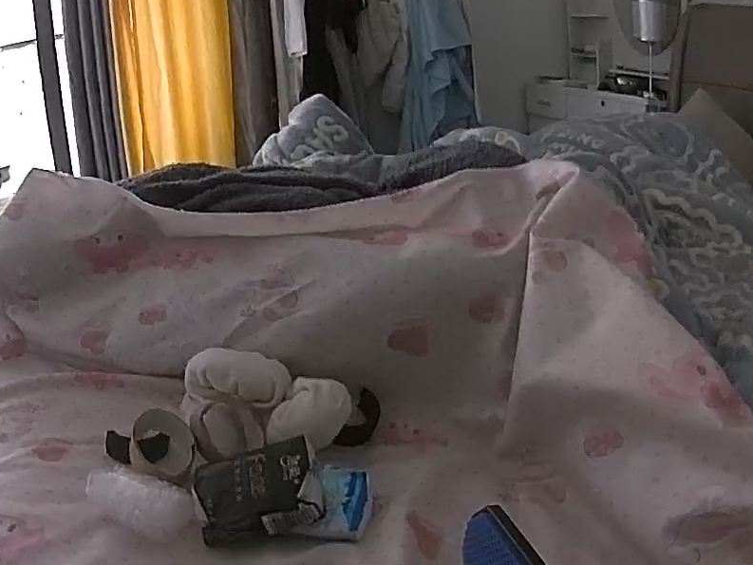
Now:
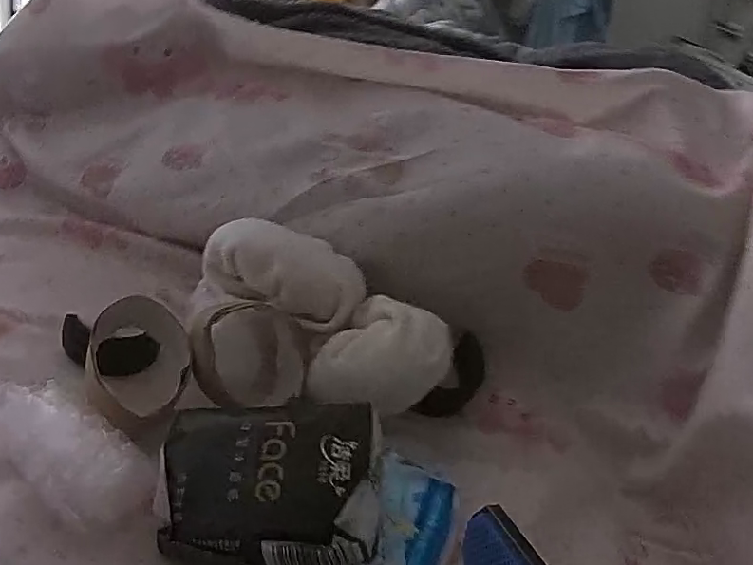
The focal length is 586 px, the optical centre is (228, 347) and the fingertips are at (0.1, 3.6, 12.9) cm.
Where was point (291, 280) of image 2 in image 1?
[243, 381]
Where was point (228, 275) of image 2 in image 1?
[203, 387]
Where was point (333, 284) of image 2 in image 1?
[269, 378]
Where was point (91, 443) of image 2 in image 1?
[155, 488]
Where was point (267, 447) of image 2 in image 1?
[252, 470]
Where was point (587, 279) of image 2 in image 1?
[429, 332]
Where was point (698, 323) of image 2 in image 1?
[507, 337]
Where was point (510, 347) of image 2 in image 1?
[395, 390]
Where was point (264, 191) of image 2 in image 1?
[213, 329]
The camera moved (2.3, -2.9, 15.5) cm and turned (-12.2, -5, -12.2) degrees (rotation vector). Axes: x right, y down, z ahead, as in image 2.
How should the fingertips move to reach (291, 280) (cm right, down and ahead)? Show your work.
Match in image 1: (243, 381)
Lens distortion: small
Without the rotation = (243, 381) rotated by (12.2, 5, 12.2) degrees = (300, 264)
Disparity in y = 264 - 280 = -16 px
Pixels from centre = 264 - 347 = -83 px
Depth = (focal length · move down - pixels from centre · move ahead) / disparity = (586 · (-2.9) - (-83) · 15.5) / (-16) = (-1699.4 - (-1286.5)) / (-16) = -412.9 / (-16) = 25.8 cm
Right of the camera = (x - centre x) · depth / focal length = (291 - 228) · 25.8 / 586 = 2.8 cm
Down from the camera = (y - centre y) · depth / focal length = (280 - 347) · 25.8 / 586 = -2.9 cm
From the fingertips = (right, down, depth) - fingertips = (2.8, -2.9, 25.8) - (0.1, 3.6, 12.9) = (2.7, -6.5, 12.9) cm
Would the fingertips close on that exact spot? no
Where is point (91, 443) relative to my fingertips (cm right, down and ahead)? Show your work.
Match in image 1: (155, 488)
Lens distortion: small
Without the rotation = (155, 488) rotated by (12.2, 5, 12.2) degrees = (193, 348)
Disparity in x = 193 - 91 = 102 px
Pixels from centre = 193 - 228 = -35 px
Depth = (focal length · move right - pixels from centre · move ahead) / disparity = (586 · 2.3 - (-35) · 15.5) / 102 = (1347.8 - (-542.5)) / 102 = 1890.3 / 102 = 18.5 cm
Right of the camera ≈ -4.5 cm
Down from the camera ≈ 3.1 cm
From the fingertips = (right, down, depth) - fingertips = (-4.5, 3.1, 18.5) - (0.1, 3.6, 12.9) = (-4.6, -0.5, 5.6) cm
Would the fingertips close on that exact spot? no
